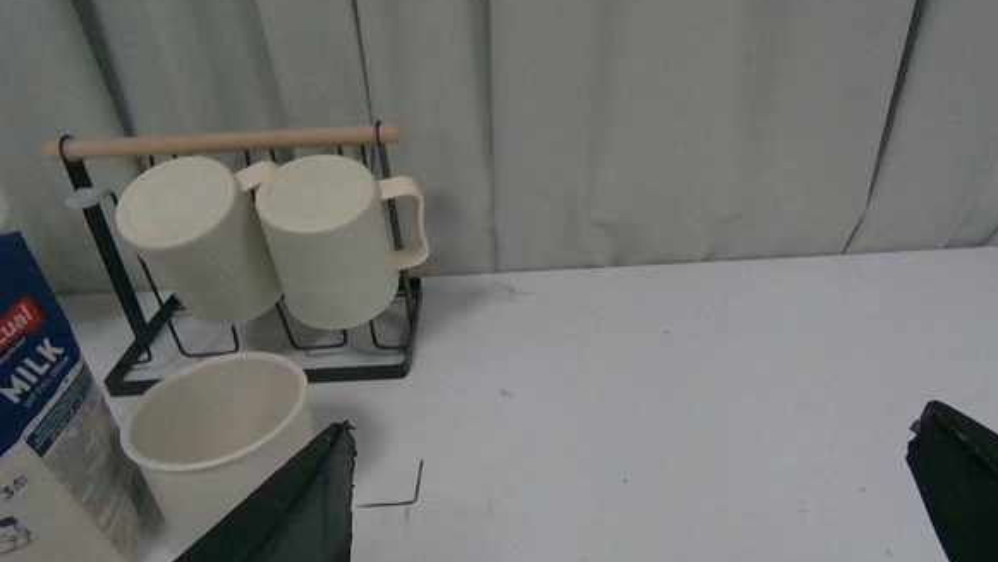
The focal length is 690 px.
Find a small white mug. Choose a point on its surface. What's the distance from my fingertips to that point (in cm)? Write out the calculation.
Where the fingertips would meet: pixel (604, 426), depth: about 10.0 cm
Small white mug: pixel (318, 205), depth: about 43.0 cm
Forward = object depth - fingertip depth = 43.0 - 10.0 = 33.0 cm
Right of the fingertips: about -15.4 cm
Down from the fingertips: about -6.5 cm
Distance = sqrt(forward^2 + right^2 + down^2) = sqrt(33.0^2 + (-15.4)^2 + (-6.5)^2) = 37.0 cm
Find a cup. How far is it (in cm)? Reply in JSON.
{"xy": [224, 423], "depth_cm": 41.9}
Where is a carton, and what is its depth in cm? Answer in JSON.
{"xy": [74, 497], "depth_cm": 34.5}
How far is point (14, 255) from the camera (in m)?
0.310
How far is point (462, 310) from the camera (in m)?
0.613
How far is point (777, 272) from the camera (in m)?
0.661
